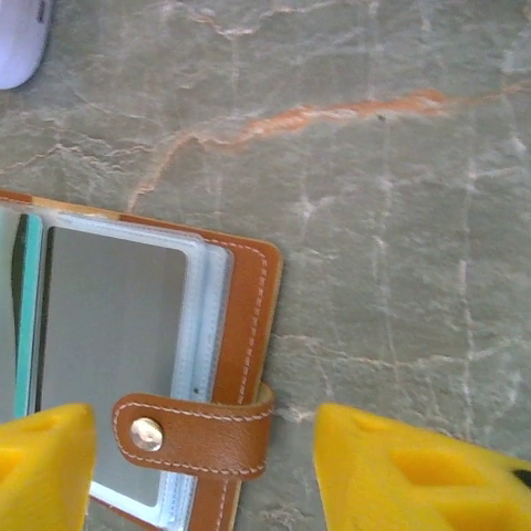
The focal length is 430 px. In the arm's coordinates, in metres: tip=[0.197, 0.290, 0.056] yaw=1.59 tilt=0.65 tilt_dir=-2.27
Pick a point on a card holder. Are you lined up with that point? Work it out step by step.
Card holder: at (246, 321)
Where the gripper would land if lowered straight down: (262, 382)
Error right in the picture ≈ -0.005 m
Error up in the picture ≈ 0.017 m
Picture right, in the arm's axes = (cos(yaw), sin(yaw)) = (cos(1.59), sin(1.59)) = (-0.019, 1.000)
Picture up, in the arm's axes = (-sin(yaw), cos(yaw)) = (-1.000, -0.019)
Move = error right × picture right + error up × picture up = -0.005 × (-0.019, 1.000) + 0.017 × (-1.000, -0.019) = (-0.017, -0.005) m
New position = tip + move = (0.197, 0.290) + (-0.017, -0.005) = (0.180, 0.285) m
Length of the move = √((-0.017)² + (-0.005)²) = 0.018 m
Lined up (within 0.02 m)? 0.018 < 0.02, so yes
